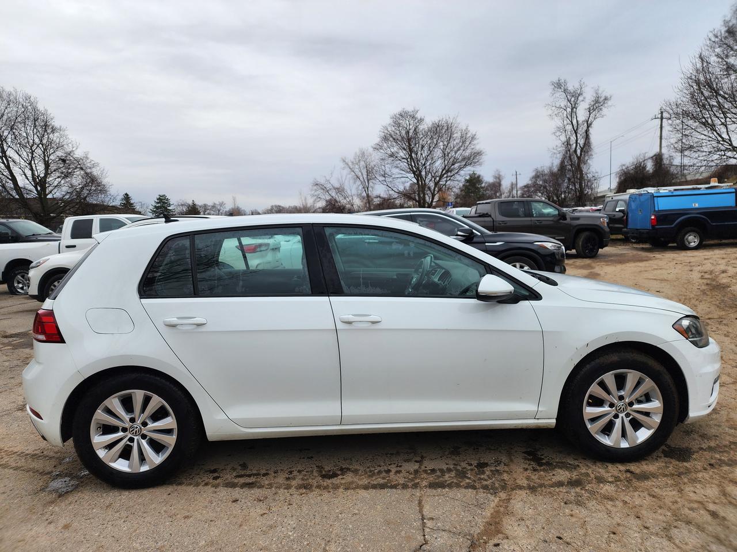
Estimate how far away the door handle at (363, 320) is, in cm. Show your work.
Edges: (339, 319), (381, 319)
True size ≈ 21.8 cm
Apparent size = 381 - 339 = 42 px
Focal length ≈ 490 px
Depth = focal length · true size / apparent size = 490 · 21.8 / 42 = 254.3 cm
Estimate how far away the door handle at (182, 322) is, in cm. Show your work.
Edges: (162, 322), (206, 321)
True size ≈ 22.6 cm
Apparent size = √((206 - 162)² + (322 - 321)²) = 44 px
Depth = focal length · true size / apparent size = 490 · 22.6 / 44 = 251.7 cm
